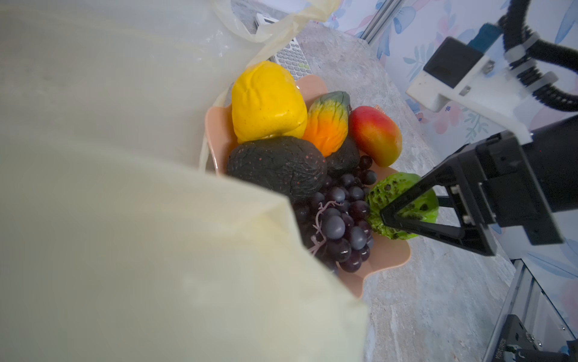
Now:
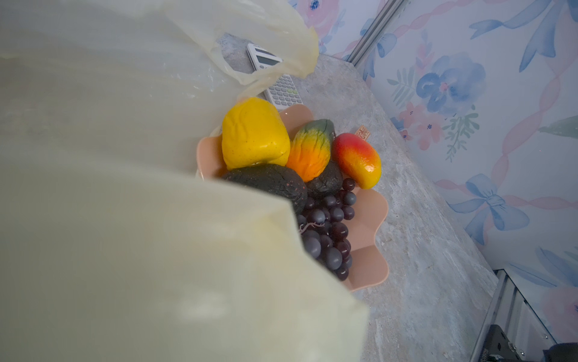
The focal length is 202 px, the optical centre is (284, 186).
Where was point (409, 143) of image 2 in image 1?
[425, 127]
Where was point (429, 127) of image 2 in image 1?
[447, 109]
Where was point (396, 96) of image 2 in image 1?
[413, 76]
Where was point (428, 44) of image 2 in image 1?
[451, 17]
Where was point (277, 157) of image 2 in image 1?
[293, 127]
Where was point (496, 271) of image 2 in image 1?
[513, 261]
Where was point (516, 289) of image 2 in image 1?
[533, 279]
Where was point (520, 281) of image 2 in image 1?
[538, 272]
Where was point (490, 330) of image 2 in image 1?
[508, 320]
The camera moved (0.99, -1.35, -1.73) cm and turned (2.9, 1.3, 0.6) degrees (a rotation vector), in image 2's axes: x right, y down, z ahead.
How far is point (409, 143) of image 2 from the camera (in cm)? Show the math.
Same point in image 1: (425, 127)
Lens distortion: small
Corrected for the turn = (425, 127) rotated by (-2.9, -1.3, -0.6) degrees = (416, 137)
Shift in x = 416 - 409 = 7 px, too small to triangulate
Depth by eye ≈ 64.8 cm
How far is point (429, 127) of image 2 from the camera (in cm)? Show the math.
Same point in image 1: (447, 109)
Lens distortion: small
Corrected for the turn = (447, 109) rotated by (-2.9, -1.3, -0.6) degrees = (436, 120)
Shift in x = 436 - 429 = 7 px, too small to triangulate
Depth by eye ≈ 60.0 cm
